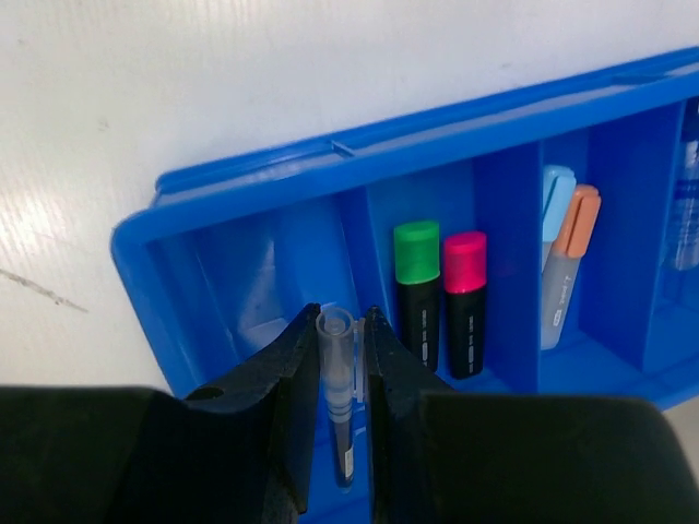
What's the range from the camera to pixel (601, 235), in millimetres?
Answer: Its depth is about 277 mm.
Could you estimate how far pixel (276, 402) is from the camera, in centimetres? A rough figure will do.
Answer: About 7 cm from the camera.
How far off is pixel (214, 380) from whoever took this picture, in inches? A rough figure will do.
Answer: 3 in from the camera.
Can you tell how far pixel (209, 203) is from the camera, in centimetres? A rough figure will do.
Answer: Roughly 13 cm from the viewpoint.
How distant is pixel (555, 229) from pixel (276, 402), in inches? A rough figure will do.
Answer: Just about 9 in.
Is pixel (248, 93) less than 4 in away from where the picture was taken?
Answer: nope
